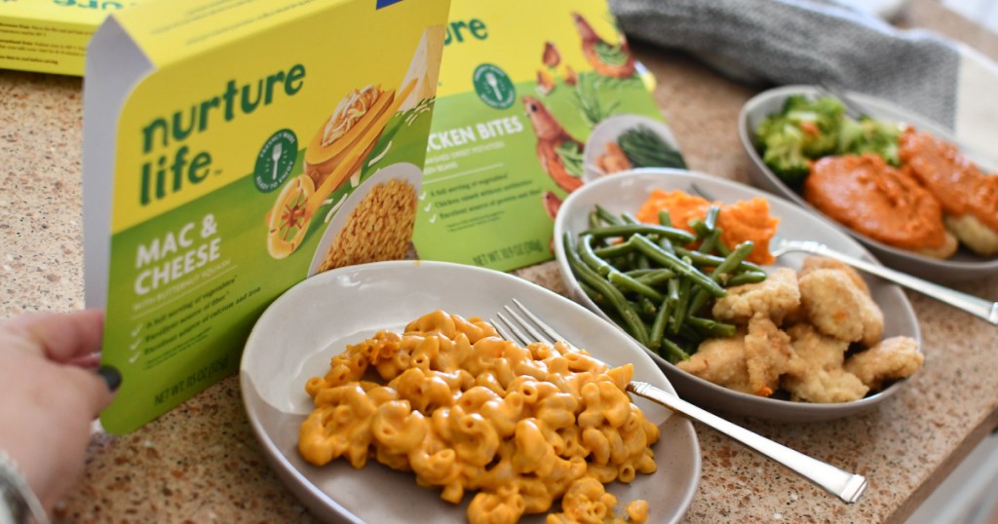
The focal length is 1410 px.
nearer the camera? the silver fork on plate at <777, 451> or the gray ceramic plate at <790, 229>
the silver fork on plate
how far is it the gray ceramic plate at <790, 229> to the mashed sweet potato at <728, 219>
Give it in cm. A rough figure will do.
8 cm
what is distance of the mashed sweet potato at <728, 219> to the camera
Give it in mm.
730 mm
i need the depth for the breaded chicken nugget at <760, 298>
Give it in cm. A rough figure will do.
67 cm
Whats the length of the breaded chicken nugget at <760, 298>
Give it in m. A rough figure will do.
0.04 m
